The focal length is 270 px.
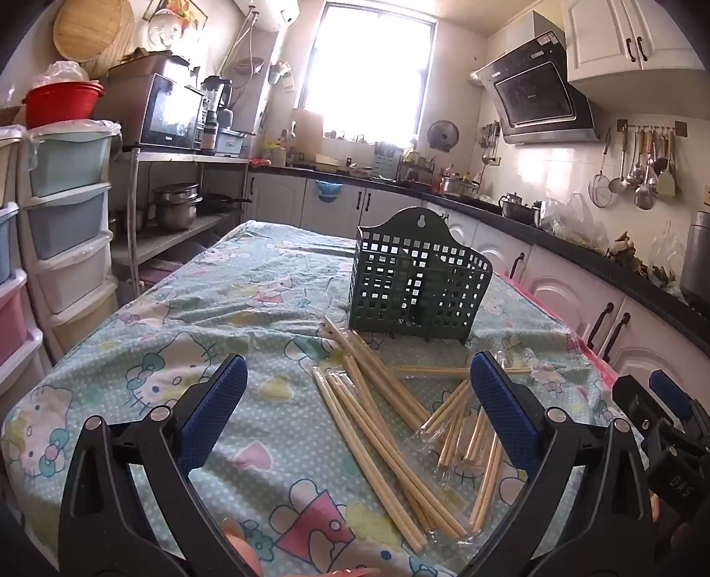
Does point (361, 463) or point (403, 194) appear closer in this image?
point (361, 463)

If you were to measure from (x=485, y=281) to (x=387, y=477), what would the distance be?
0.267 metres

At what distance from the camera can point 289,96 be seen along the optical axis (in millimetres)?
1947

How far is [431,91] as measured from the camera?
1996mm

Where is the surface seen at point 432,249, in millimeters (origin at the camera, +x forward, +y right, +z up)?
(388, 114, 57)

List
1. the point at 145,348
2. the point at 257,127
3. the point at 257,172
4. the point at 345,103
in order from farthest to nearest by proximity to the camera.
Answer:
1. the point at 345,103
2. the point at 257,127
3. the point at 257,172
4. the point at 145,348

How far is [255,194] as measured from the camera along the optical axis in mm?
1763

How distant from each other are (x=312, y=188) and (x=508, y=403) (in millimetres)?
1879

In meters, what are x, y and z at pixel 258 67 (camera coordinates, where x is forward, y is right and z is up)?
(1.511, -0.747, 1.699)

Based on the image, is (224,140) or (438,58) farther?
(438,58)

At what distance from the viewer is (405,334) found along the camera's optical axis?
1.190ft

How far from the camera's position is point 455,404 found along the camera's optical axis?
0.231 meters

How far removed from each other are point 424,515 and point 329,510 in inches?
2.49

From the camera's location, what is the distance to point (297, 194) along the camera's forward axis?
1.787 meters

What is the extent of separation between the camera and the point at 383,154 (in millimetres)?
2213

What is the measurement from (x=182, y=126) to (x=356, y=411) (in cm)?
119.3

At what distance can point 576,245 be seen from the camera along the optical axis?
1.720ft

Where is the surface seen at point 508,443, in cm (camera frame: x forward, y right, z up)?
(7.0, 5.1, -5.2)

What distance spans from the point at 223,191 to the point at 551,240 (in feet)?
6.315

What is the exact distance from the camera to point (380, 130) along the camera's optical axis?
2.193 metres

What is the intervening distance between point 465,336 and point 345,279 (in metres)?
0.237

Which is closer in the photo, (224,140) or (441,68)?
(224,140)

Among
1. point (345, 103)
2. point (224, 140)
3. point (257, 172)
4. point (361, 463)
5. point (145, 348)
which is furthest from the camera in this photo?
point (345, 103)
